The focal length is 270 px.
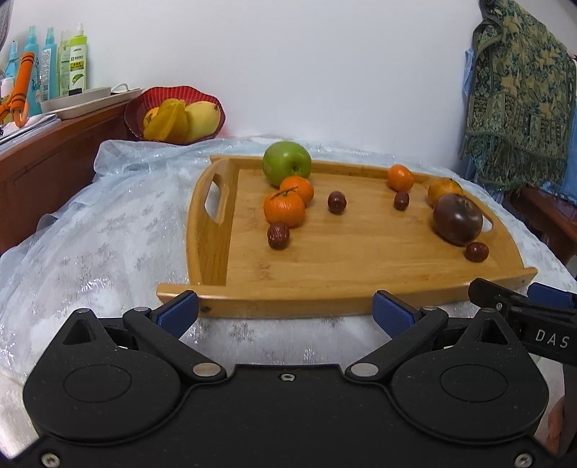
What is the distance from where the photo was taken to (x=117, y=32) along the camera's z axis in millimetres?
469

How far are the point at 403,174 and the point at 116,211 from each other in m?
0.380

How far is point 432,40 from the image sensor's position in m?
0.537

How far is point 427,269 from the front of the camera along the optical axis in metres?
0.230

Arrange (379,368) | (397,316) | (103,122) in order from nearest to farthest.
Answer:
(379,368) < (397,316) < (103,122)

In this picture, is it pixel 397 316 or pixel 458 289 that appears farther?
pixel 458 289

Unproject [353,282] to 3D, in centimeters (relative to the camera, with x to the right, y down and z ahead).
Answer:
(5.3, 4.5, 20.8)

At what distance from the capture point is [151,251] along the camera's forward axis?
0.222 metres

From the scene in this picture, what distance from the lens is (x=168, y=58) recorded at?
0.542 meters

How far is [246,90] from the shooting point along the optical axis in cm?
61.3

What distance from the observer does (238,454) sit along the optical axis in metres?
0.035

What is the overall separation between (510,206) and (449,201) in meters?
0.596

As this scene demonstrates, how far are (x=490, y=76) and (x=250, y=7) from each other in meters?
0.710

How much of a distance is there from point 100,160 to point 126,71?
393 millimetres

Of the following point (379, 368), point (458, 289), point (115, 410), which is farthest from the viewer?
point (458, 289)

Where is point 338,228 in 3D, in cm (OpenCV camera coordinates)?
(5.2, 0.2, 27.0)

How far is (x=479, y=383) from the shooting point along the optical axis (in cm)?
4.4

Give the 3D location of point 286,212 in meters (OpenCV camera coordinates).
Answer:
(-0.001, -0.013, 0.247)

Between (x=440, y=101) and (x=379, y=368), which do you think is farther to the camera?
(x=440, y=101)

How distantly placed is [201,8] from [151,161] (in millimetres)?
450

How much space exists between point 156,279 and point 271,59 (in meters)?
0.595

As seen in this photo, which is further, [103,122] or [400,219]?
[103,122]

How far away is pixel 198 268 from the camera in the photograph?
0.175 metres
